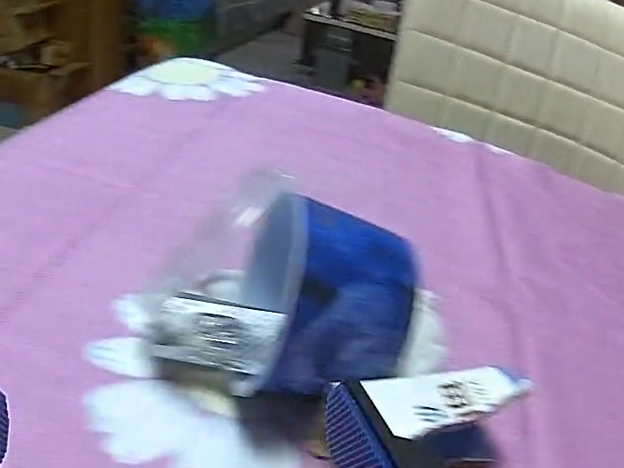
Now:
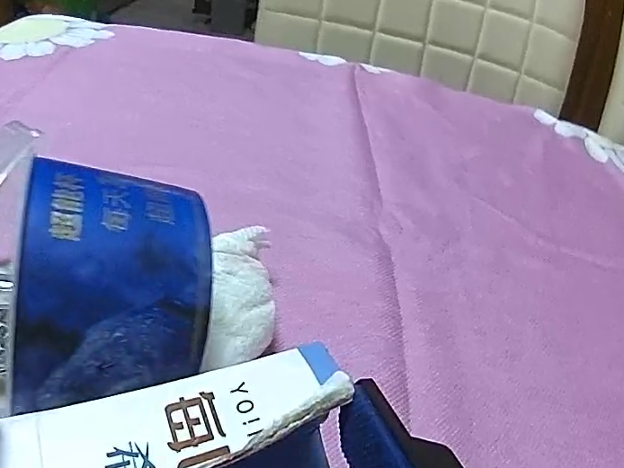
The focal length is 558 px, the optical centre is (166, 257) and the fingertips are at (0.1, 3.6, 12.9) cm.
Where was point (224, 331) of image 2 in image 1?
[418, 354]
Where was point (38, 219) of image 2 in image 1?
[312, 254]
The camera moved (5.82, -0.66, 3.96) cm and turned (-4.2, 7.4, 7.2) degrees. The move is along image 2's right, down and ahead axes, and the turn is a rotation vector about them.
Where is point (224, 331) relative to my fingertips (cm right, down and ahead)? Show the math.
Match in image 1: (418, 354)
Lens distortion: too large to triangulate
Depth by eye ~ 18.1 cm
Right of the camera = (x - centre x) * depth / focal length = (224 - 166) * 18.1 / 558 = 1.9 cm
Down from the camera = (y - centre y) * depth / focal length = (331 - 257) * 18.1 / 558 = 2.4 cm
From the fingertips = (right, down, depth) - fingertips = (1.9, 2.4, 18.1) - (0.1, 3.6, 12.9) = (1.8, -1.2, 5.2) cm
Between the fingers? no
